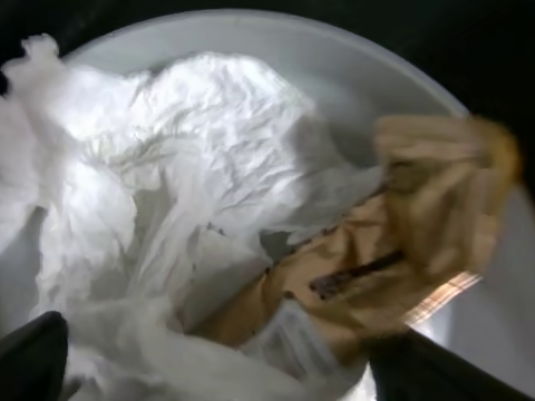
lateral move to align with the pale plate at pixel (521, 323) (centimeters)	right: 8.4
gripper lateral delta to the beige-brown scrap (centimeters)	right: 4.5
the beige-brown scrap vertical displacement from gripper boresight, wrist camera (centimeters)	up: 2.2
the pale plate distance from lens (centimeters)	9.8
